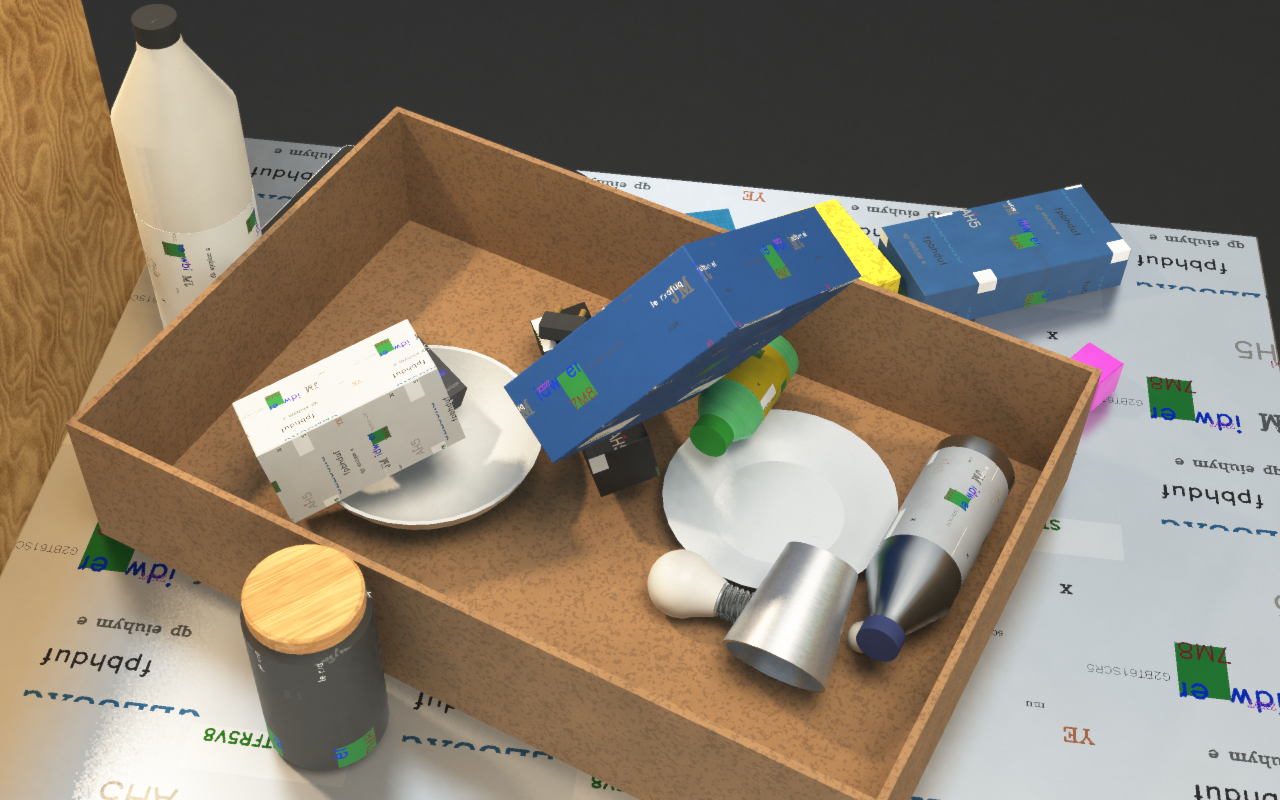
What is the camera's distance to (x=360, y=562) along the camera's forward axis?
3.598 ft

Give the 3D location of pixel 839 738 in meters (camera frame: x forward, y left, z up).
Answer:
(1.153, -0.133, -0.226)

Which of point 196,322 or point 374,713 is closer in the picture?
point 374,713

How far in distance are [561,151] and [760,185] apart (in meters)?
0.335

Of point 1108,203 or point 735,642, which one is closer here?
point 735,642

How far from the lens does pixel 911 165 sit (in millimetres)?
2853

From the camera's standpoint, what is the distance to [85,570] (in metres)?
1.235

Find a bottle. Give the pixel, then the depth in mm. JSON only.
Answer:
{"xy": [182, 163], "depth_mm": 1204}

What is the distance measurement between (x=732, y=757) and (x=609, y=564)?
250 millimetres

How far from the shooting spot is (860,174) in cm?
283.4

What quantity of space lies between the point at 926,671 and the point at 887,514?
0.413ft

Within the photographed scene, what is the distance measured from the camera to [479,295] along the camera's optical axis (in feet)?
4.696

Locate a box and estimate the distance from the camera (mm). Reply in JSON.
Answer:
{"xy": [1007, 254], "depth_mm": 1423}

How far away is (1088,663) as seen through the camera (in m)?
1.201

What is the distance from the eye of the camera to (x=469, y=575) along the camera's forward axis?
1237mm

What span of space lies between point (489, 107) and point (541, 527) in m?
1.774

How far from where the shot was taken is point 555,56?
3032mm

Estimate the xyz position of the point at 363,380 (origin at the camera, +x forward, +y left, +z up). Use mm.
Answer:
(1184, 190, 13)

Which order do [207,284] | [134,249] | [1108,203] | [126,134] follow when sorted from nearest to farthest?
[126,134], [207,284], [134,249], [1108,203]
